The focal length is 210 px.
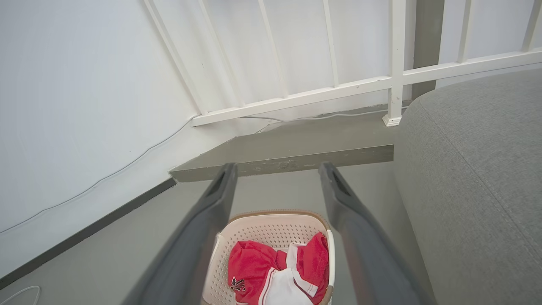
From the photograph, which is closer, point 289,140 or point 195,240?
point 195,240

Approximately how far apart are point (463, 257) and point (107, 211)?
46.89 inches

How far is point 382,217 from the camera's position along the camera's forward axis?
0.568 metres

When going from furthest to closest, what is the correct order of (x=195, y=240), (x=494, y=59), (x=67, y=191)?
(x=67, y=191) → (x=494, y=59) → (x=195, y=240)

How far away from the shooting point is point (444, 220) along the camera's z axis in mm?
279

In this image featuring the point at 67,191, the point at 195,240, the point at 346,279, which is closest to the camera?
the point at 195,240

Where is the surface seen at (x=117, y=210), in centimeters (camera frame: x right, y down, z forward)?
(-70.6, 27.7, 92.2)

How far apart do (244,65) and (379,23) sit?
60.4cm

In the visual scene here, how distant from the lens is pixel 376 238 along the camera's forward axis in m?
0.065

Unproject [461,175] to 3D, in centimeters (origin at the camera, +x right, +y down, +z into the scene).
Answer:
(25.1, 3.4, 26.6)

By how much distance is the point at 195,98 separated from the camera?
0.899m

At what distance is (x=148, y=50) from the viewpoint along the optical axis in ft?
2.563

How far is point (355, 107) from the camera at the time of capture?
101.4 cm

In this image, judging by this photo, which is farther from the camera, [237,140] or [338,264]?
[237,140]

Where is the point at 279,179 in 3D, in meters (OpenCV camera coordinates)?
(0.031, 0.119, 0.830)

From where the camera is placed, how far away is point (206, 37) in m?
0.872

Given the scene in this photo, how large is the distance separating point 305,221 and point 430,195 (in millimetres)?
263

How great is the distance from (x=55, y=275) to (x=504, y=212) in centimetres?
127.2

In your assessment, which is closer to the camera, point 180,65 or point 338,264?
point 338,264

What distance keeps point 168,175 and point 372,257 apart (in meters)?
1.082

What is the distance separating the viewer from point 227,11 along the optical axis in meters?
0.876

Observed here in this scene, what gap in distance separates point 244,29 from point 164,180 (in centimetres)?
79.7

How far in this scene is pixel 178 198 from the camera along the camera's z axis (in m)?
0.923
